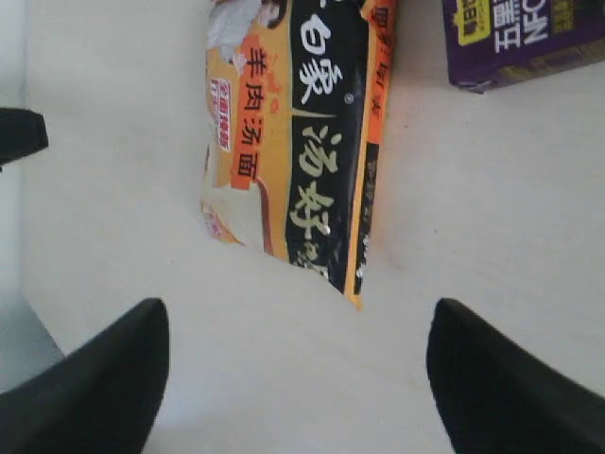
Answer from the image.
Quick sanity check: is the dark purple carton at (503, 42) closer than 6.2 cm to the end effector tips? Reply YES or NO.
NO.
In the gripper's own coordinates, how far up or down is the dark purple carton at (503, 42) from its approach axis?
6.8 cm up.
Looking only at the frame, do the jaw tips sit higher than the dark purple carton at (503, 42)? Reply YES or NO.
NO.
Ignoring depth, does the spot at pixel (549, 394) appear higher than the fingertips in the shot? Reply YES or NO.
NO.
